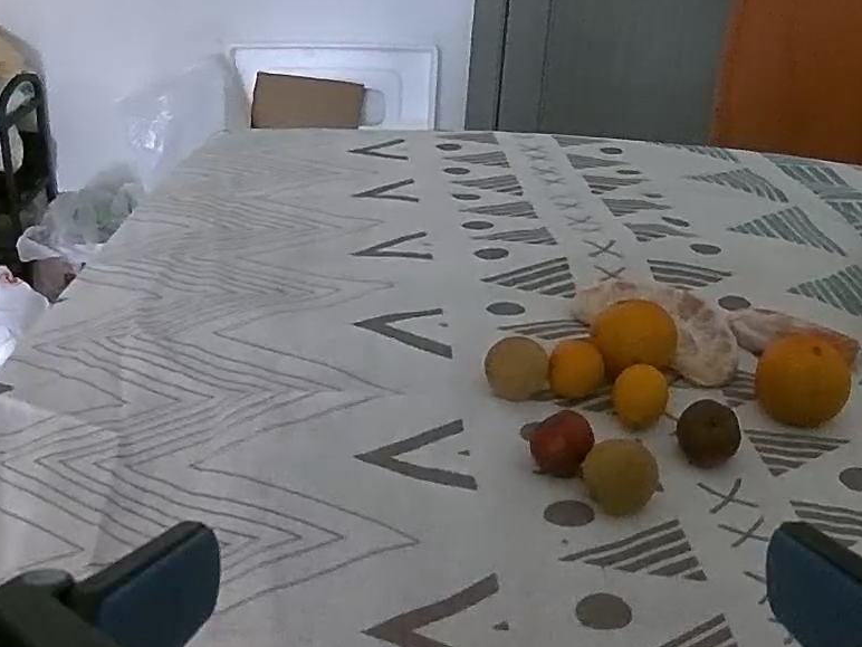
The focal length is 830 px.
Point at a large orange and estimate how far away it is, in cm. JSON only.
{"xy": [802, 379], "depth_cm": 34.2}
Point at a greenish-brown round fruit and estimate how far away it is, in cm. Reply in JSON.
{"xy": [620, 476], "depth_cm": 29.5}
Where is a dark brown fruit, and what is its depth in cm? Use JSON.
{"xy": [708, 430], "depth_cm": 32.2}
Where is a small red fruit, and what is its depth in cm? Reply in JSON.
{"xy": [563, 443], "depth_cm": 30.9}
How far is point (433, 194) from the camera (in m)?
0.537
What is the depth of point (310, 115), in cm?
177.7
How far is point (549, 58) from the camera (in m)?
1.816
